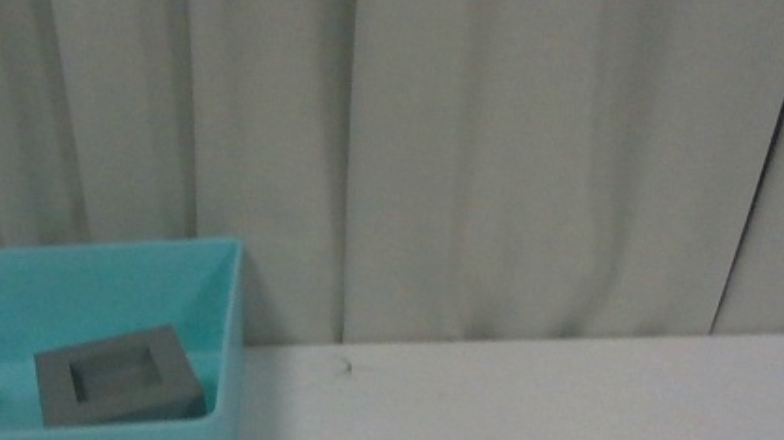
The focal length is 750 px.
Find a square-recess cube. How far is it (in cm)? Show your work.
Position in the image: (122, 379)
Edges: (40, 389), (191, 369)
Size in the image = sqrt((191 - 40)**2 + (389 - 369)**2) = 152 px
Actual size ~ 8.8 cm
Depth = focal length * actual size / size in the image = 750 * 8.8 / 152 = 43.4 cm
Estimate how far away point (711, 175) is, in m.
0.552
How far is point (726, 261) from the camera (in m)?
0.597
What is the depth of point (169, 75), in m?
0.514
